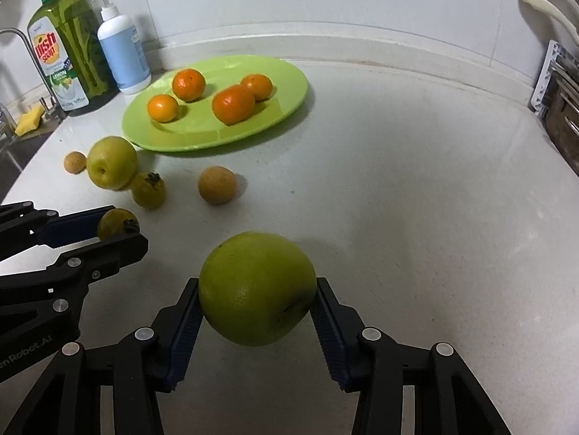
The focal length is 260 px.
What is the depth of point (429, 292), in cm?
13.7
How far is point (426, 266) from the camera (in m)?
0.148
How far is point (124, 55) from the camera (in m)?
0.303
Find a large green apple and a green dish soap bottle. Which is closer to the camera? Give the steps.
Large green apple: pixel (257, 280), depth ≈ 8.7 cm
Green dish soap bottle: pixel (70, 72), depth ≈ 28.8 cm
Compare the depths: 8.7 < 28.8
Answer: large green apple
